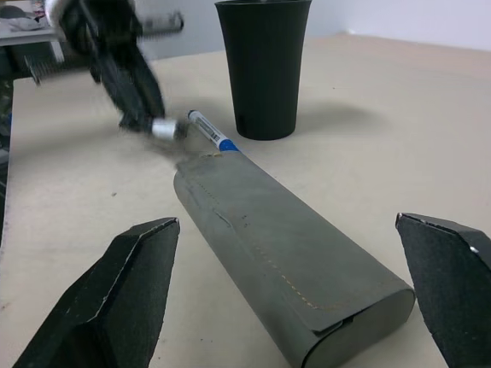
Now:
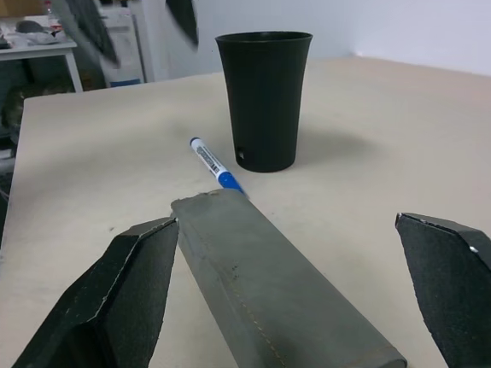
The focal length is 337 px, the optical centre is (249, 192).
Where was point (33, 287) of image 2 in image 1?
[41, 249]
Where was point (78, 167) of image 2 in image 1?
[75, 141]
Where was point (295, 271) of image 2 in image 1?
[305, 219]
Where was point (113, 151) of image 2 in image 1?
[110, 125]
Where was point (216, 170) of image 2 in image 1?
[216, 138]
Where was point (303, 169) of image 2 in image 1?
[303, 137]
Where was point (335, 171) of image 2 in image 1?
[334, 138]
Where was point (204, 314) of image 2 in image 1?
[215, 266]
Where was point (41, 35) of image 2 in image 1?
[24, 20]
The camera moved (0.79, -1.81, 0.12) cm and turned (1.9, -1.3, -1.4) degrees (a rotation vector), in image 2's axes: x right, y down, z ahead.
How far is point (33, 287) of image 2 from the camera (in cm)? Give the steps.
Match in image 1: (41, 249)
Lens distortion: small
With the camera's turn undone = (41, 249) rotated by (-1.9, 1.3, 1.4) degrees = (49, 255)
Shift in y = 255 − 287 = -32 px
Pixels from centre = 255 − 192 = 63 px
Depth = (focal length × move down − pixels from centre × move ahead) / shift = (337 × (-1.81) − 63 × 0.12) / (-32) = (-609.97 − 7.56) / (-32) = -617.53 / (-32) = 19.3 cm
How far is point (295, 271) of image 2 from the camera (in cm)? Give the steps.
Match in image 1: (305, 219)
Lens distortion: small
With the camera's turn undone = (305, 219) rotated by (-1.9, 1.3, 1.4) degrees = (312, 232)
Shift in y = 232 − 271 = -39 px
Pixels from centre = 232 − 192 = 40 px
Depth = (focal length × move down − pixels from centre × move ahead) / shift = (337 × (-1.81) − 40 × 0.12) / (-39) = (-609.97 − 4.8) / (-39) = -614.77 / (-39) = 15.8 cm
